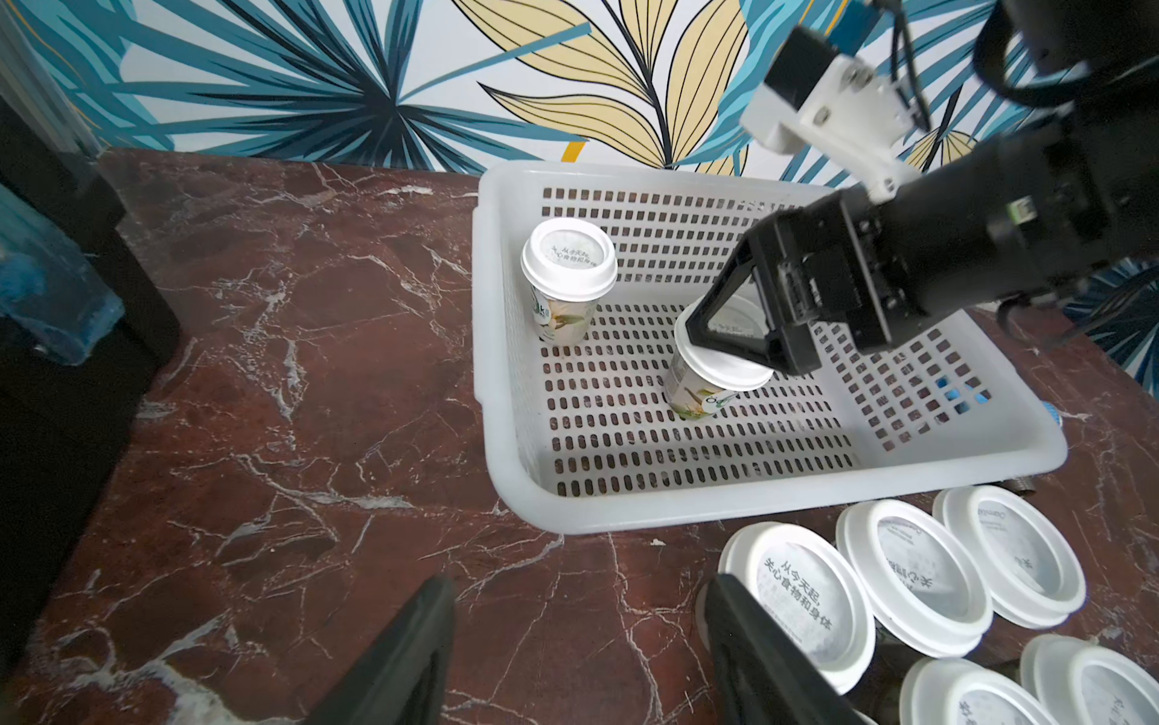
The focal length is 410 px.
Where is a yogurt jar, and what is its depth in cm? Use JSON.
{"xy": [569, 252], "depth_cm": 30.8}
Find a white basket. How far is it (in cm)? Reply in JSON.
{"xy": [927, 416], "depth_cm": 30.6}
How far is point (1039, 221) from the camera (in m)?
0.142
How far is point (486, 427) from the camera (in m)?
0.185
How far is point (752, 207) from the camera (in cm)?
36.8
